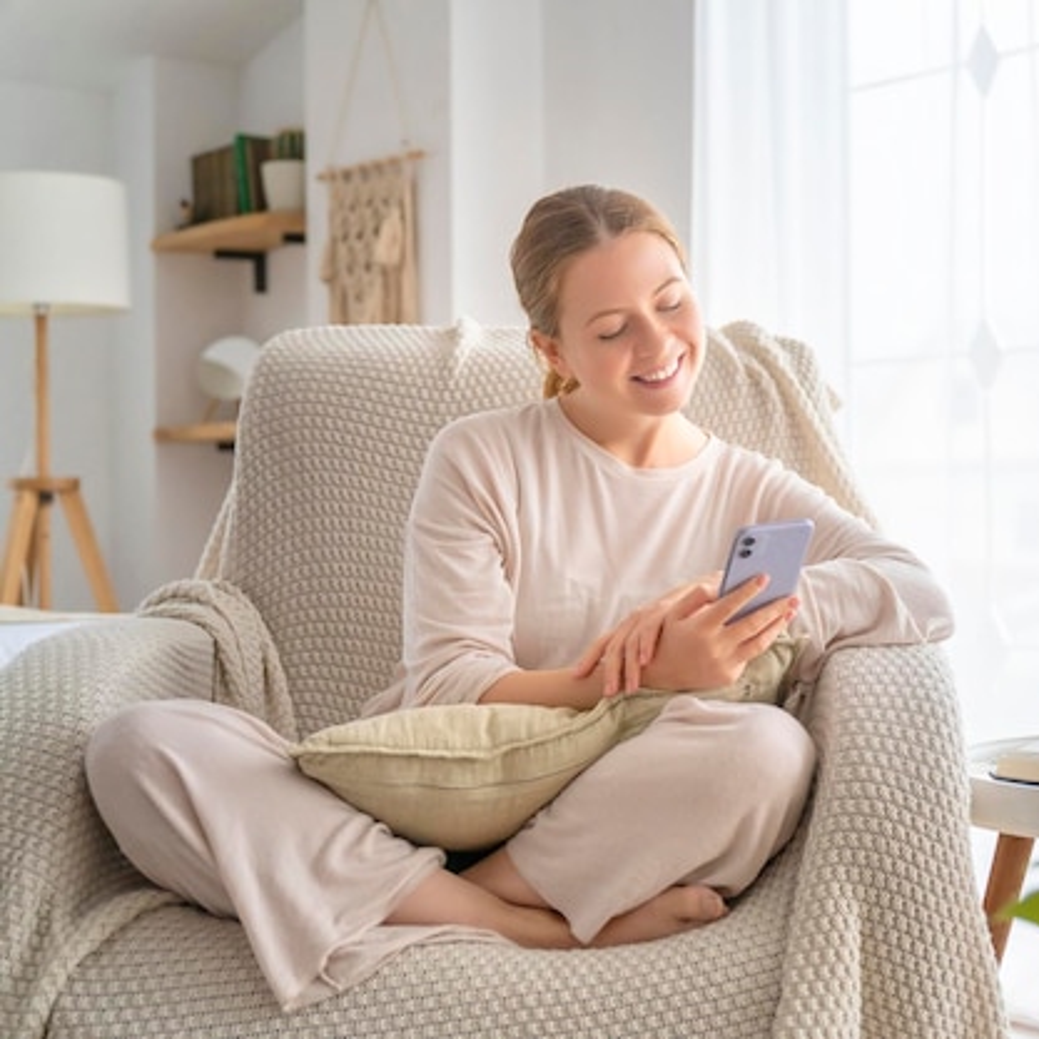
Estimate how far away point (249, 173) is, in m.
4.51
